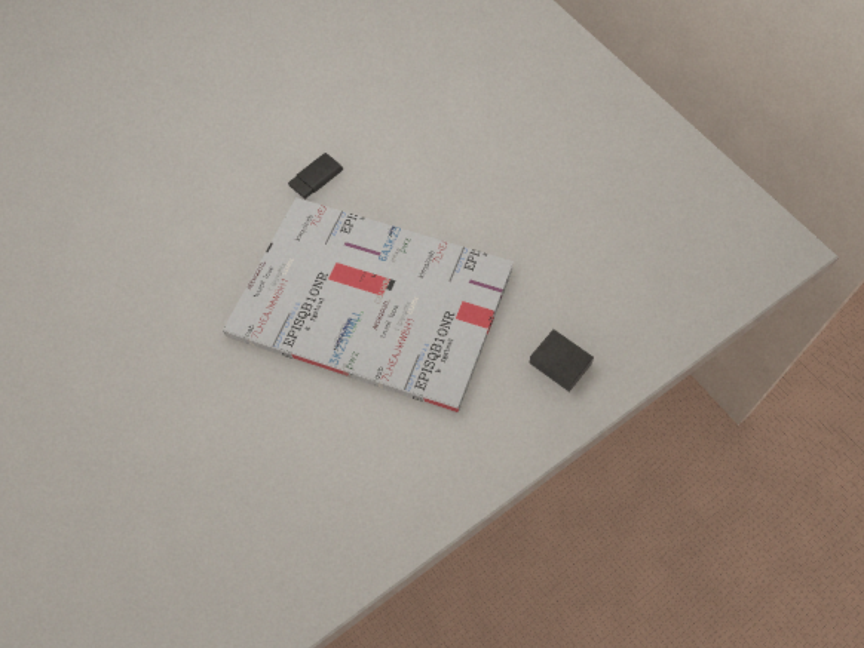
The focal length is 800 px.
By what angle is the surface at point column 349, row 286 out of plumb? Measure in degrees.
Approx. 90 deg

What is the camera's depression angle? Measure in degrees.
Approx. 63 deg

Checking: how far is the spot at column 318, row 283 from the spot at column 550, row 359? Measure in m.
Approx. 0.229 meters

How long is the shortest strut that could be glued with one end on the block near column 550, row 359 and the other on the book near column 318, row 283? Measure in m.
Approx. 0.045 meters

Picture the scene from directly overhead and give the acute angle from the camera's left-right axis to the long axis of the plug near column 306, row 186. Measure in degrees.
Approx. 45 deg

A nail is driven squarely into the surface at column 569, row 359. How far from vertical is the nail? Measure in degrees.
Approx. 0 deg

